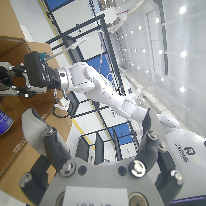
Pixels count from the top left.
The distance between the lens and the spot at (101, 148) is 1.80 meters.
The distance from the spot at (204, 72) to the spot at (101, 148) is 4.13 meters.
The range from the camera to the spot at (121, 54) is 6.64 meters.
